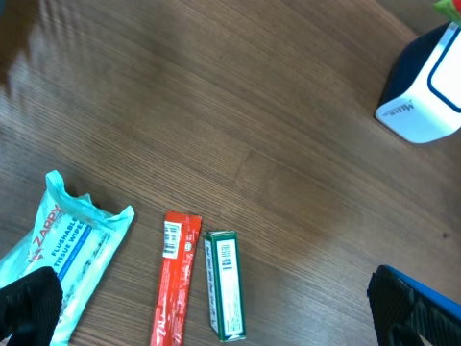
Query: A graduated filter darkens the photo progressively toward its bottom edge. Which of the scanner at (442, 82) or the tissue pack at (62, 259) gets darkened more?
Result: the tissue pack
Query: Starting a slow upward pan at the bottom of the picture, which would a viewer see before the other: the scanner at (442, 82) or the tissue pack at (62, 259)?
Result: the tissue pack
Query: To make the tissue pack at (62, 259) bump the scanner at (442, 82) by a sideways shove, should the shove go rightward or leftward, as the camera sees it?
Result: rightward
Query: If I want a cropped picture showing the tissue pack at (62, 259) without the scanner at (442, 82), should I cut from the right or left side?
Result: right
